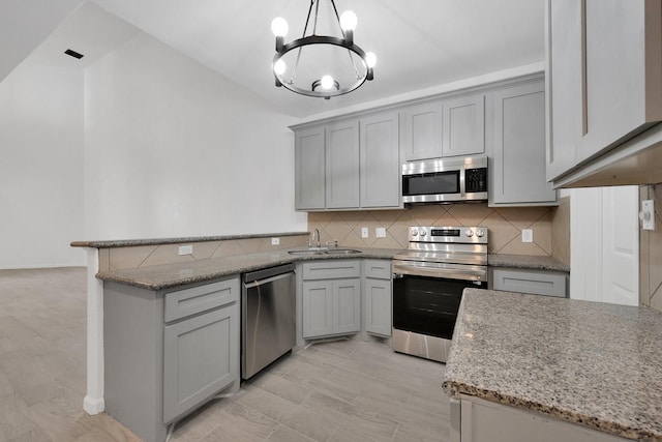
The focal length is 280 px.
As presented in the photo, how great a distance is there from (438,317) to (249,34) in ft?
8.84

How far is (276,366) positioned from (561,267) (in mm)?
2291

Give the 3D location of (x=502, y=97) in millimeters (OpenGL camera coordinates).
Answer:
(1473, 1059, -2410)

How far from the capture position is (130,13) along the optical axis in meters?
1.86

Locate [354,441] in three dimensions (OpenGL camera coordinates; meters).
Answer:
(0.13, -1.22, -1.55)

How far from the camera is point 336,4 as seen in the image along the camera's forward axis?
183 centimetres

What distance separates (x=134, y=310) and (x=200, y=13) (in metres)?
1.93

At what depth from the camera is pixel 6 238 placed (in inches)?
224

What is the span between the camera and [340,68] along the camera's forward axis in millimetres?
2570

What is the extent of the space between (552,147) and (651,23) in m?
0.62

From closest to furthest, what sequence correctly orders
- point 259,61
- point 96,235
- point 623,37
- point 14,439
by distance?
point 623,37
point 14,439
point 259,61
point 96,235

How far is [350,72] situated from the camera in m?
2.64

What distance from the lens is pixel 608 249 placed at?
4.98ft

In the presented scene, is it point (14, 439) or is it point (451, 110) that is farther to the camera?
point (451, 110)

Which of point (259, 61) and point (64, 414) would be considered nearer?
point (64, 414)

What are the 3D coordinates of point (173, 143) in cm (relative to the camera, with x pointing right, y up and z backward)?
(-260, 128, -462)

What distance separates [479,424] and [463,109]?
2.63 m

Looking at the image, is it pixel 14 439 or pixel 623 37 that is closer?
pixel 623 37

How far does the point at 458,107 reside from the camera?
8.46ft

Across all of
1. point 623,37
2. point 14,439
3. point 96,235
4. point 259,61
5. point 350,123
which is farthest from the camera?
point 96,235

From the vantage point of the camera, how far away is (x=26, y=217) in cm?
585

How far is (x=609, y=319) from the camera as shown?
2.91 feet

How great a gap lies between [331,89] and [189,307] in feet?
6.25
